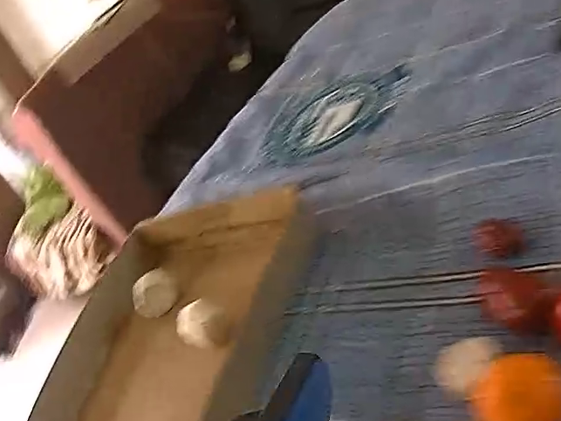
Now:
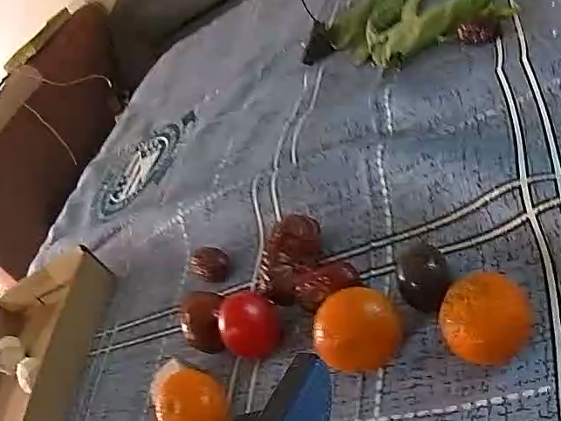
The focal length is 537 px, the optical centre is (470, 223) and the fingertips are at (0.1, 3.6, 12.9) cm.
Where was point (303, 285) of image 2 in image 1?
out of view
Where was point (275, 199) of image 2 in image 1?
out of view
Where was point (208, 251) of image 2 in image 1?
[500, 223]
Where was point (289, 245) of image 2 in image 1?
out of view
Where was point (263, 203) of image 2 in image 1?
out of view
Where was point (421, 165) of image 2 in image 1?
out of view
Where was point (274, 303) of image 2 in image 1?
out of view
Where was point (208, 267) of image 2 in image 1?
[500, 241]
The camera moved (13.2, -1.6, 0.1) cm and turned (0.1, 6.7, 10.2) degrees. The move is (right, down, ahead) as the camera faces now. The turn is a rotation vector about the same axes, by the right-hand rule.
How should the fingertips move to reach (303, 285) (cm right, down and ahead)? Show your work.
In image 1: out of view, so can't triangulate
Depth by eye ≈ 22.5 cm
Right of the camera ≈ -7.3 cm
Down from the camera ≈ 2.7 cm
From the fingertips = (right, down, depth) − fingertips = (-7.3, 2.7, 22.5) − (0.1, 3.6, 12.9) = (-7.4, -0.9, 9.6) cm
Between the fingers? no
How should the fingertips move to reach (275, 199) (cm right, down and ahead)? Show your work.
In image 1: out of view, so can't triangulate
Depth by eye ≈ 28.5 cm
Right of the camera ≈ -10.9 cm
Down from the camera ≈ -1.3 cm
From the fingertips = (right, down, depth) − fingertips = (-10.9, -1.3, 28.5) − (0.1, 3.6, 12.9) = (-11.0, -4.9, 15.6) cm
Between the fingers? no
